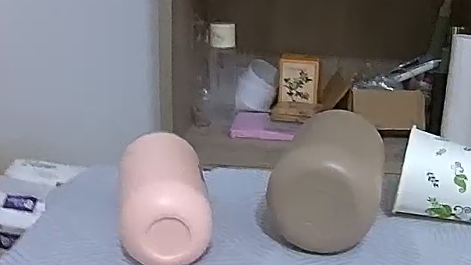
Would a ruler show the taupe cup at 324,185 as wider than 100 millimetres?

no

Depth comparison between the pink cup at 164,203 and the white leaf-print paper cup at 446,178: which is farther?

white leaf-print paper cup

